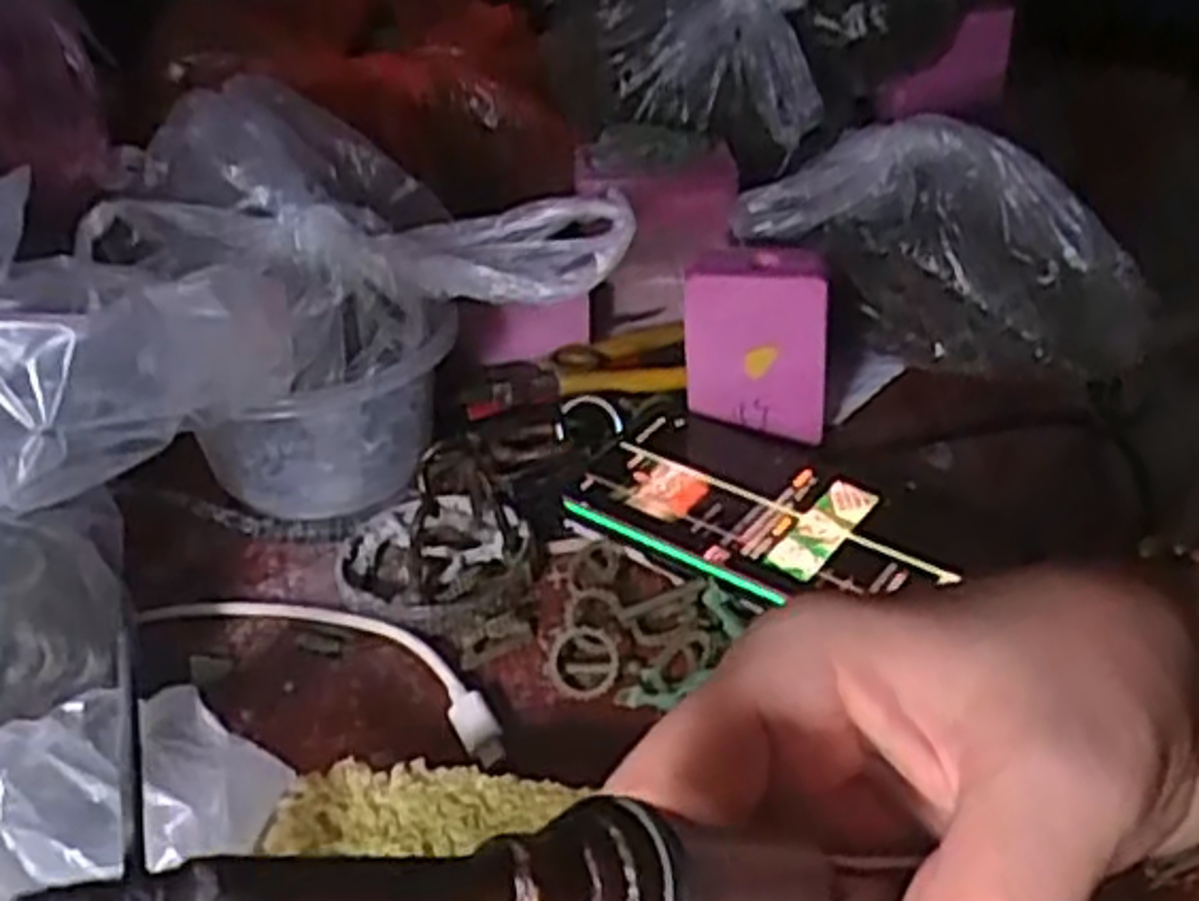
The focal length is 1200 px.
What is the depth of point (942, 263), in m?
0.499
